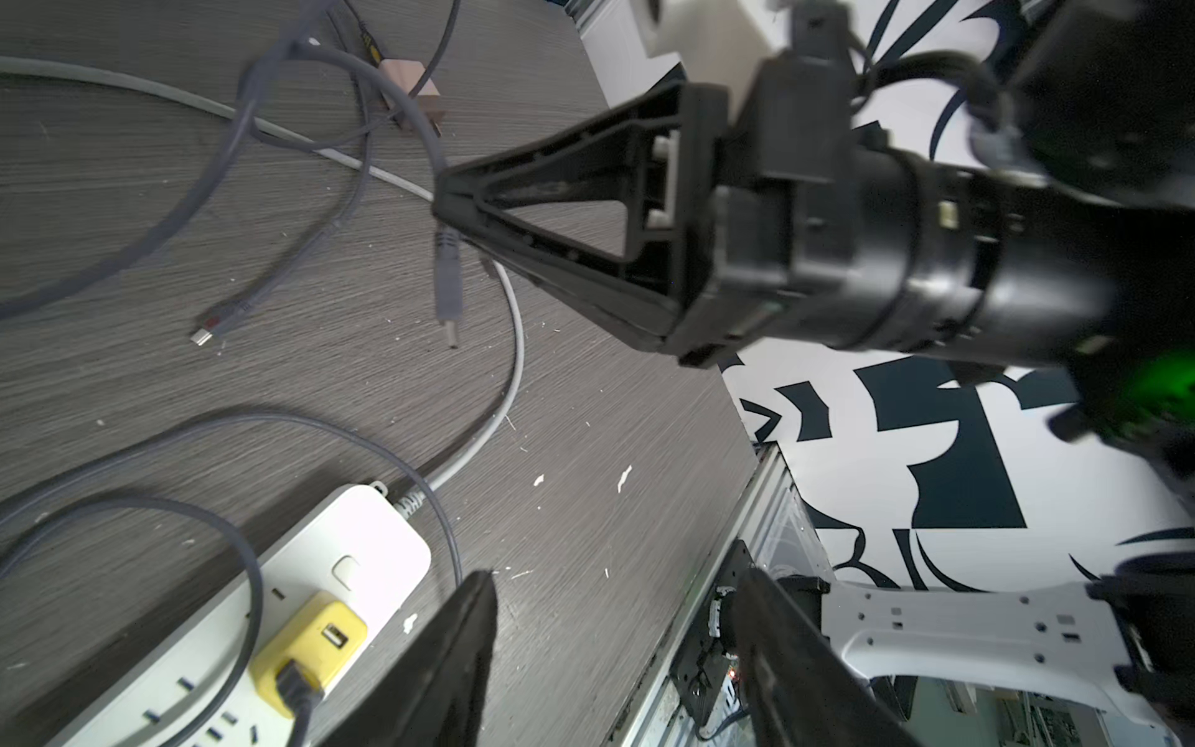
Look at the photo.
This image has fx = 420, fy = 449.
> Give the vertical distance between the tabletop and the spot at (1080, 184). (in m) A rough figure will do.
about 0.35 m
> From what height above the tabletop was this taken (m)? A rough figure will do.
about 0.32 m
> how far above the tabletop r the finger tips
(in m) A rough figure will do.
about 0.25 m
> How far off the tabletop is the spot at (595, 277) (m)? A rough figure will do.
about 0.26 m
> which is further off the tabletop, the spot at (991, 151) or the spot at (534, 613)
the spot at (991, 151)
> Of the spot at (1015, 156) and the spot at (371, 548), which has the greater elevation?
the spot at (1015, 156)
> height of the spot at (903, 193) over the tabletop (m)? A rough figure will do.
about 0.32 m
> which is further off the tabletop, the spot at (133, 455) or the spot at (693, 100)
the spot at (693, 100)
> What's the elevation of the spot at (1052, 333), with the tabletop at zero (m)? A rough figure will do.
about 0.34 m
